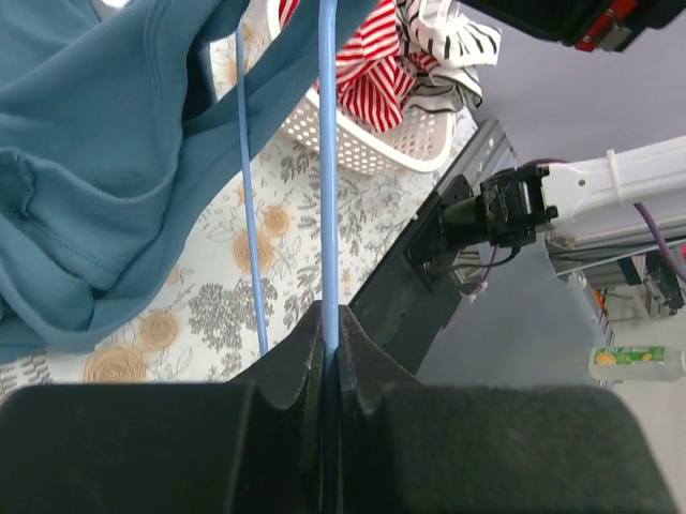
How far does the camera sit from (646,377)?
2.396 ft

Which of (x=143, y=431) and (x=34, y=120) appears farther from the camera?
(x=34, y=120)

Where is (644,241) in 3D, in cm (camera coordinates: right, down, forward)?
(50.8, -3.2, 68.0)

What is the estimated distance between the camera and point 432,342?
518 mm

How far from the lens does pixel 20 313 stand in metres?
0.228

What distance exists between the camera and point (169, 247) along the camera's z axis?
251 mm

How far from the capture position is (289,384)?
3.02 inches

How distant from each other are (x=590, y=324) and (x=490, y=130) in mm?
456

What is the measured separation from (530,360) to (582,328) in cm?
24.2

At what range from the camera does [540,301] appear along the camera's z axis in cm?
72.8

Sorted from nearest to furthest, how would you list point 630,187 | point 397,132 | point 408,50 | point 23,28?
point 23,28, point 630,187, point 408,50, point 397,132

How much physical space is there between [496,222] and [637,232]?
382 mm

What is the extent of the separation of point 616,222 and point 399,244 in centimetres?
45.3

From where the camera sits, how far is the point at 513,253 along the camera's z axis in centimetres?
51.0

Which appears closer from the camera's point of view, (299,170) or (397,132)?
(299,170)

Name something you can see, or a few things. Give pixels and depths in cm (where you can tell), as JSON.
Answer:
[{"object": "striped garment", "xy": [370, 54], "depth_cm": 39.7}, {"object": "white basket", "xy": [397, 145]}, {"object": "hanger", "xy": [326, 161]}]

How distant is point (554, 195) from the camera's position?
43.7cm

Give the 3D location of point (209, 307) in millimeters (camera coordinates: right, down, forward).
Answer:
(-102, 38, 342)
